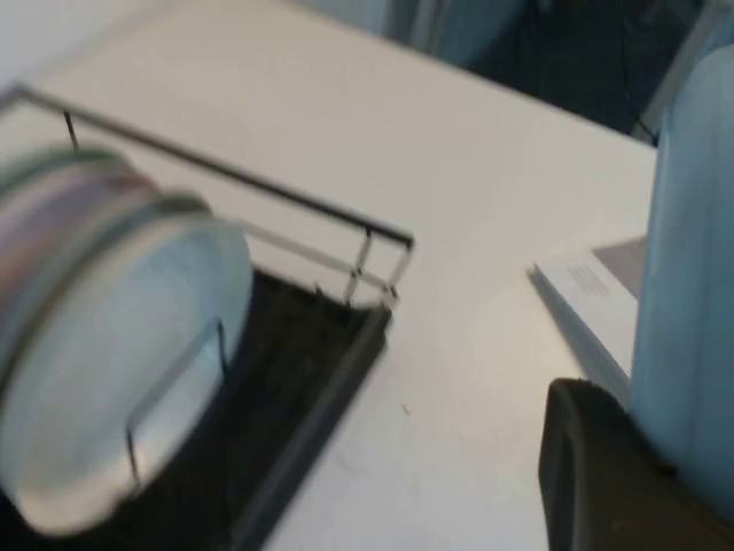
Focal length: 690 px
Prompt: Is pixel <326, 271> less than 80 cm away from where the picture was taken? Format: JSON
Response: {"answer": true}

Prompt: What's the difference between how far pixel <531, 109> is and how far pixel <572, 349> is from the camera in cm? Format: JSON
Response: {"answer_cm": 18.2}

Prompt: How far does pixel <181, 72> lie from the point of view of this shot in cm? Format: JSON
Response: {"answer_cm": 69.8}

Prompt: At what distance from the camera does pixel <421, 170> appear in cm? Format: JSON
Response: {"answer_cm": 62.8}

Prompt: What's the distance from my viewpoint to pixel <341, 426> in cm? Format: JSON
Response: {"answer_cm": 46.1}

